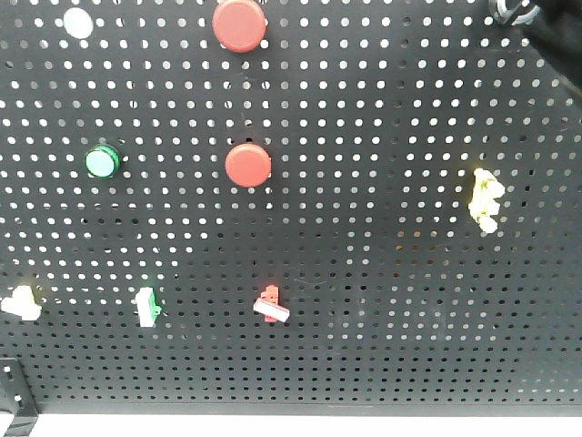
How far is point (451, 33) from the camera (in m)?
0.353
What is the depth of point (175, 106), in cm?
37.6
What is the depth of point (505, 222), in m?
0.428
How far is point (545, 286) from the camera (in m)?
0.455
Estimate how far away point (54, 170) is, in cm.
40.3
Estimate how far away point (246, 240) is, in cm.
43.5
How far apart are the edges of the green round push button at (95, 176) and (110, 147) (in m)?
0.029
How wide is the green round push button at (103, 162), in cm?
3.1
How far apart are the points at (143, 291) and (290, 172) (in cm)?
19.7
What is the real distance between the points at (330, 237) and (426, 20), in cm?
20.3
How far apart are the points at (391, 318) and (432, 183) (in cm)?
15.6
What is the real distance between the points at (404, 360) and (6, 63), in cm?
47.7
